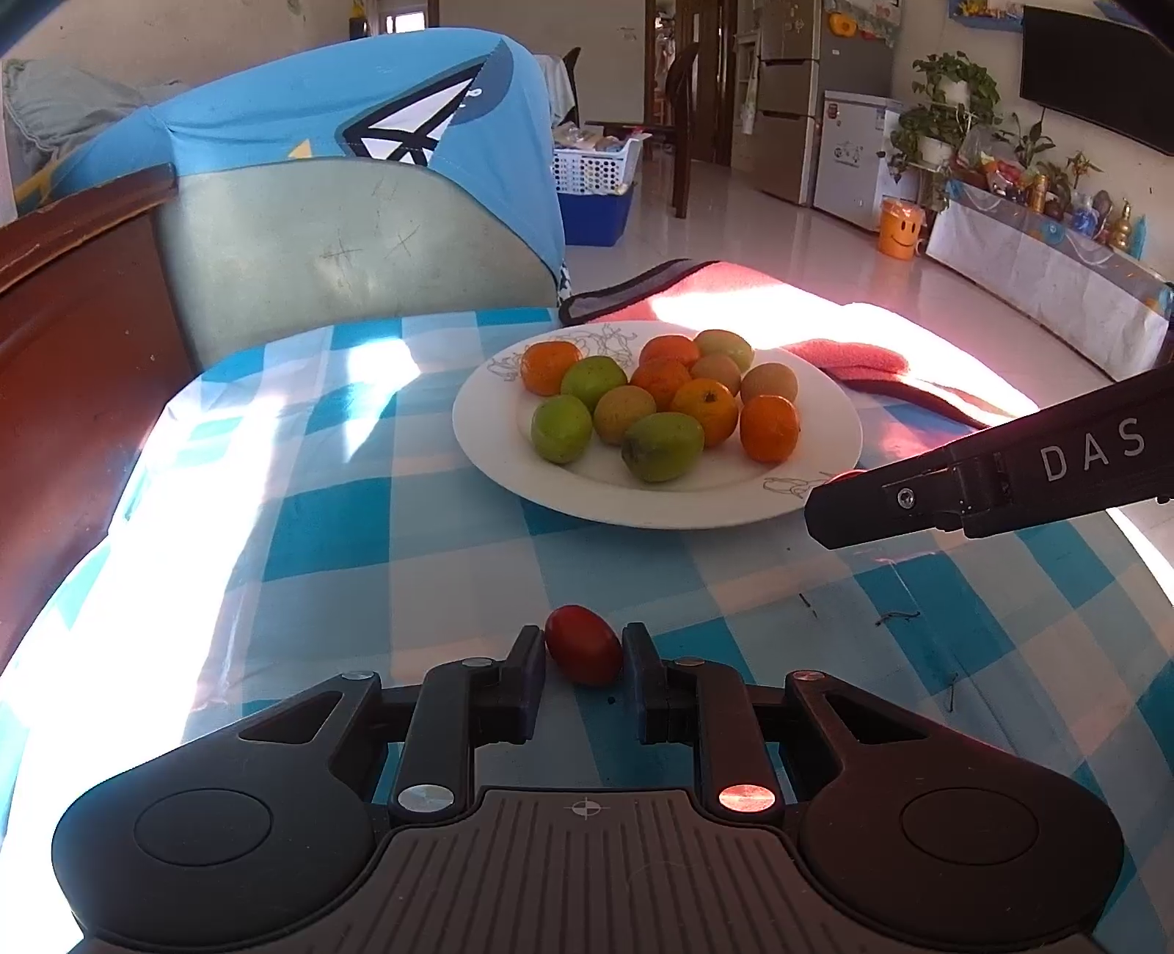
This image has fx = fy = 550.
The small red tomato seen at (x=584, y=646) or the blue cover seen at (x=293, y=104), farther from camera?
blue cover
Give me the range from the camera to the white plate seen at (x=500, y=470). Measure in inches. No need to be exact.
9
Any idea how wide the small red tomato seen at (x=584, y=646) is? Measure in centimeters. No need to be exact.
2
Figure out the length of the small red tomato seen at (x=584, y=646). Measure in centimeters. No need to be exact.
3
